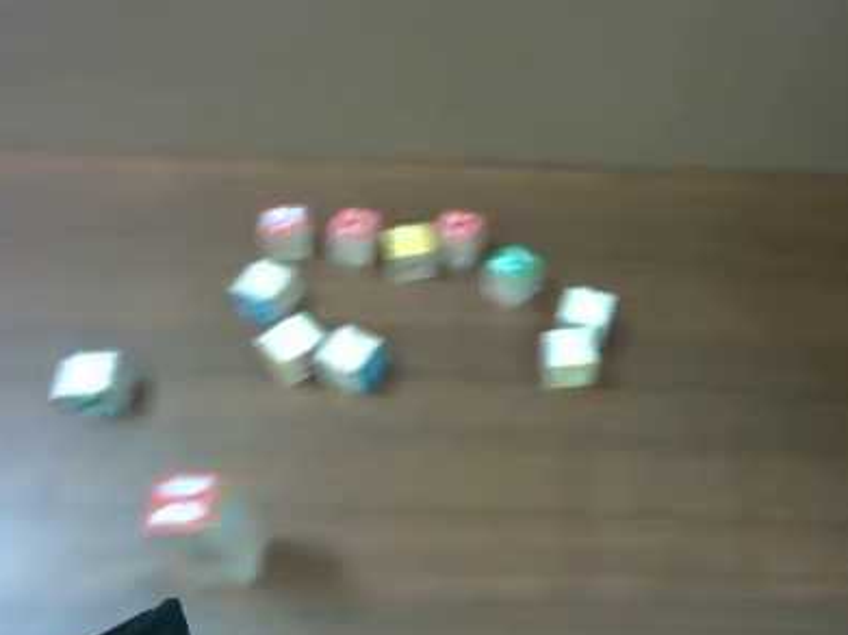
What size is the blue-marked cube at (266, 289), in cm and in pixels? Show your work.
Real size ~ 5.1 cm
Opposite edges: (244, 317), (287, 265)
Size in pixels = sqrt((287 - 244)**2 + (317 - 265)**2) = 67 px
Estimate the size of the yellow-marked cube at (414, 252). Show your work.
Real size ~ 4.2 cm
Opposite edges: (384, 252), (441, 252)
Size in pixels = 441 - 384 = 57 px
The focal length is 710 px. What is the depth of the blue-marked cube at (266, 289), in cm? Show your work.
Depth = focal length * real size / size in pixels = 710 * 5.1 / 67 = 54.0 cm
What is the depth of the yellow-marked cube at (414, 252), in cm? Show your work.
Depth = focal length * real size / size in pixels = 710 * 4.2 / 57 = 52.3 cm
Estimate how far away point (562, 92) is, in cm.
56.7
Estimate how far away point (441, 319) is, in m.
0.534
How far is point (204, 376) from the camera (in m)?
0.495
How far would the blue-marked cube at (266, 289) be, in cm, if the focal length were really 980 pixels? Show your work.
Depth = focal length * real size / size in pixels = 980 * 5.1 / 67 = 74.6 cm
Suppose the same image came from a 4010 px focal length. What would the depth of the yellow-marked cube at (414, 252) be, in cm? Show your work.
Depth = focal length * real size / size in pixels = 4010 * 4.2 / 57 = 295.5 cm
